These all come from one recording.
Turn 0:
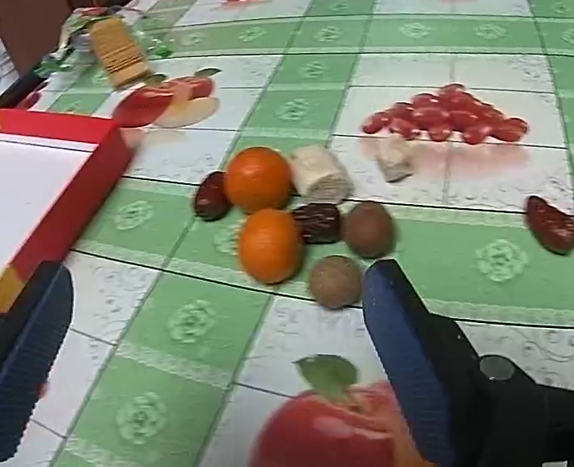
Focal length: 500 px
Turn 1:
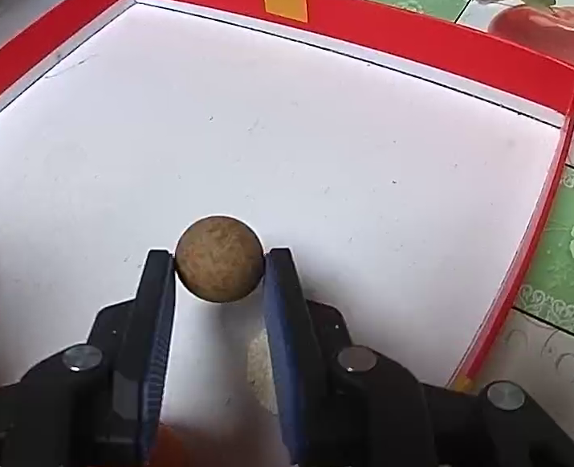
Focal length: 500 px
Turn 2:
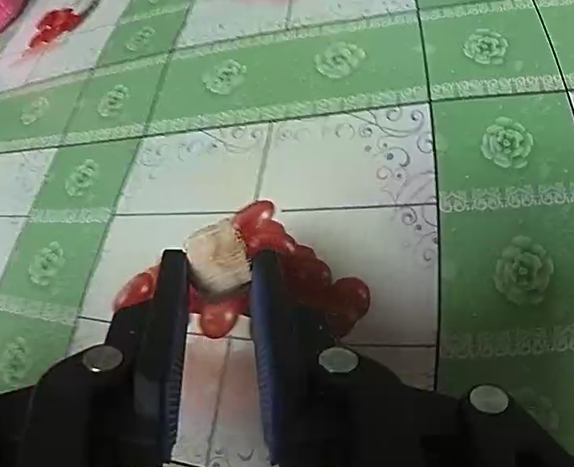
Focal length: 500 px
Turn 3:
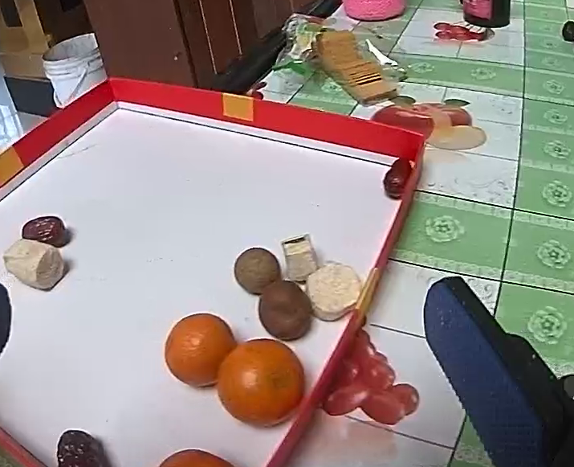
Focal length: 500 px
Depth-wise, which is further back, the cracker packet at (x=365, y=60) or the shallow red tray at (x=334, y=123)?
That would be the cracker packet.
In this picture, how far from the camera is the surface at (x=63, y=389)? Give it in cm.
I'd estimate 20.3 centimetres.
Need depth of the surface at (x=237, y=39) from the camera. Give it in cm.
Roughly 153.1 centimetres from the viewpoint.
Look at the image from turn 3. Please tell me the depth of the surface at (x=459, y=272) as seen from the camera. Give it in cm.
Close to 24.7 centimetres.
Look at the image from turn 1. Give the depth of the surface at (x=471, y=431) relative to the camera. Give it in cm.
Approximately 7.3 centimetres.
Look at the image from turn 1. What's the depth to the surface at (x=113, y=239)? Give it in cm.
It's roughly 17.0 centimetres from the lens.
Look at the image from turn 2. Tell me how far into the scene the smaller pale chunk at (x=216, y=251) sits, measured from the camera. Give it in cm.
Its depth is about 12.1 centimetres.
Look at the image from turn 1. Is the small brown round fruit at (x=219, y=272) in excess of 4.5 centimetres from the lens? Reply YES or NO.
YES
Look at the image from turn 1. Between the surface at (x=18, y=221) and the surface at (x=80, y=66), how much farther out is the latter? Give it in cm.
The gap is 5.7 centimetres.
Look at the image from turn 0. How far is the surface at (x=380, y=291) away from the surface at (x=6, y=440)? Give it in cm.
My estimate is 8.0 centimetres.
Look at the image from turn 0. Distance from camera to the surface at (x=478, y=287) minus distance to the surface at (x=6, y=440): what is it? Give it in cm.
Roughly 12.5 centimetres.
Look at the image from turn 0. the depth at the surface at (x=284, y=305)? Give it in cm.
20.9 centimetres or so.
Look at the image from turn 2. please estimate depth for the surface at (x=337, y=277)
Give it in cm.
Close to 16.3 centimetres.
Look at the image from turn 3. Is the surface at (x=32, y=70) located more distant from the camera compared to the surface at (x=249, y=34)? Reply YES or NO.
YES
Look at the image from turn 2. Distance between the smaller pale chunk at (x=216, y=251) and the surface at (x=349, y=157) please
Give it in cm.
Around 8.3 centimetres, point to point.
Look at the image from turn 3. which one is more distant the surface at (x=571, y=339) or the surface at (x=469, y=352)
The surface at (x=571, y=339) is further away.
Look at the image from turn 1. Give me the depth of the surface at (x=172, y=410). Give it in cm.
The camera is 13.1 centimetres from the surface at (x=172, y=410).
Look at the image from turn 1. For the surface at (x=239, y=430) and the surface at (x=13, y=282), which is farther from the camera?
the surface at (x=13, y=282)
